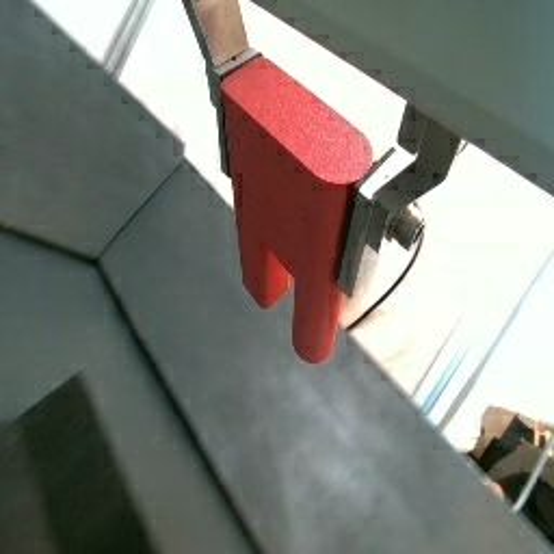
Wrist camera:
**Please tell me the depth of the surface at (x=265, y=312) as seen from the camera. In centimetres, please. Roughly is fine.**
The camera is 42 centimetres from the surface at (x=265, y=312).

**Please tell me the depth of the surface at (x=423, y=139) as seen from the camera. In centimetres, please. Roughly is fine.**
The camera is 12 centimetres from the surface at (x=423, y=139).

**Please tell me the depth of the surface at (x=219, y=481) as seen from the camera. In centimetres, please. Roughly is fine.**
The camera is 31 centimetres from the surface at (x=219, y=481).

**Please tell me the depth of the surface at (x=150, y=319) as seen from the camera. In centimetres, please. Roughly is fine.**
The camera is 39 centimetres from the surface at (x=150, y=319).

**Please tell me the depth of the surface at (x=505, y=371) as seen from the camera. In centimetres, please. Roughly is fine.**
The camera is 39 centimetres from the surface at (x=505, y=371).

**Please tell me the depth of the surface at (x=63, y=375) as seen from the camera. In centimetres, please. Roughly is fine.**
The camera is 27 centimetres from the surface at (x=63, y=375).

